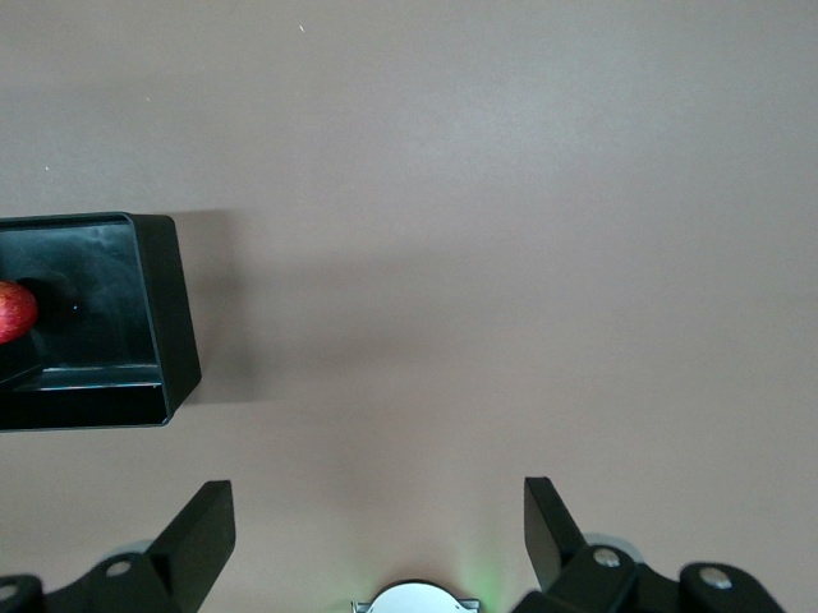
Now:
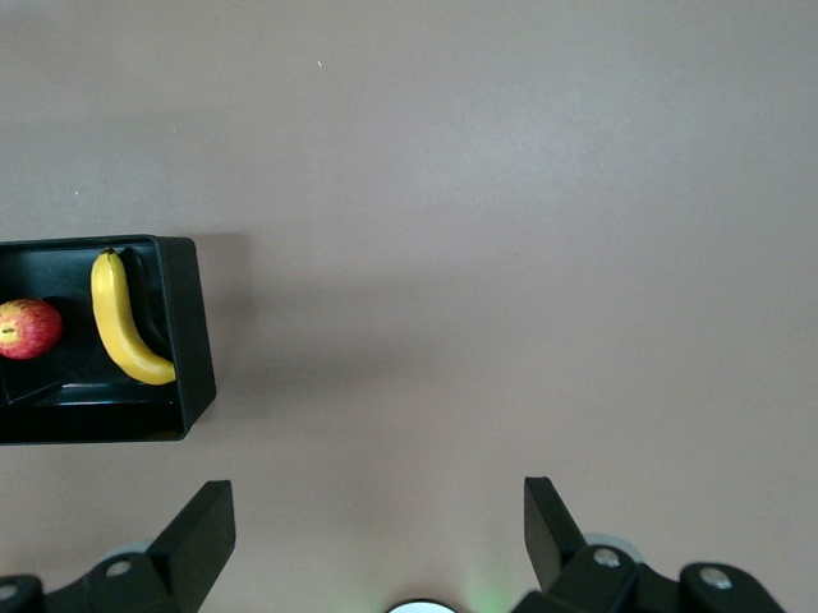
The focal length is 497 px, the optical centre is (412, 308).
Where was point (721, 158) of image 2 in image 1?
[723, 130]
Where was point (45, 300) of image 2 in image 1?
[18, 282]
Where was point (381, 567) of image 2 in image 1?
[373, 549]
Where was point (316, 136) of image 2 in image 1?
[299, 106]
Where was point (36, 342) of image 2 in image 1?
[9, 326]
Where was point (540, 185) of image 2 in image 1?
[534, 159]
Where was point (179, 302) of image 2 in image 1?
[158, 283]
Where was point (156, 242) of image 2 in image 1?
[131, 220]
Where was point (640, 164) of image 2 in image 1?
[639, 135]
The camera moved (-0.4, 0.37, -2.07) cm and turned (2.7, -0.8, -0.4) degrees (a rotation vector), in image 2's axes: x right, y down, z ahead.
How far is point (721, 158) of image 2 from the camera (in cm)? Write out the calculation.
Match in image 1: (723, 130)
Lens distortion: small
Without the rotation = (723, 130) rotated by (-2.7, 0.8, 0.4) degrees = (729, 157)
Shift in x = 729 - 721 = 8 px, too small to triangulate
Estimated depth ≈ 57.6 cm
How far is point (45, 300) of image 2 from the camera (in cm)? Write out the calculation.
Match in image 1: (18, 282)
Lens distortion: small
Without the rotation = (18, 282) rotated by (-2.7, 0.8, 0.4) degrees = (30, 303)
Shift in x = 30 - 45 = -15 px
Pixels from centre = 30 - 412 = -382 px
Depth = (focal length · move right - pixels from centre · move ahead) / shift = (497 · (-0.4) - (-382) · (-2.07)) / (-15) = (-198.8 - 790.74) / (-15) = -989.54 / (-15) = 66.0 cm
